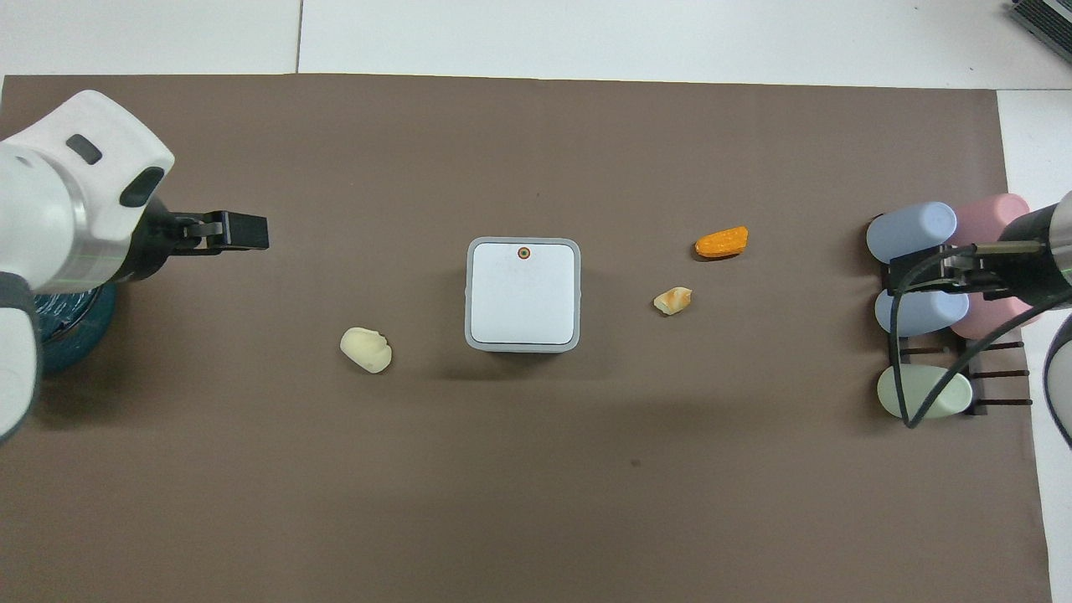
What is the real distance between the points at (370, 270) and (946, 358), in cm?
88.8
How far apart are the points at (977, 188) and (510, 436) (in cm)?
83.5
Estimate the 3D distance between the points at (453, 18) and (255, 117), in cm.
35.9
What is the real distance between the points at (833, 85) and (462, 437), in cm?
81.6
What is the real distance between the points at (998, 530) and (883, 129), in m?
0.634
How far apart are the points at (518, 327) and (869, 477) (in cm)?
57.5
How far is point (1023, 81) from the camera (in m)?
0.939
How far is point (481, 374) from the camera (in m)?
0.863
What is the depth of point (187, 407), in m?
0.848
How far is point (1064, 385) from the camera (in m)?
0.282
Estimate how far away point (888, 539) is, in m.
0.841
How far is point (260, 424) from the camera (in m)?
0.846
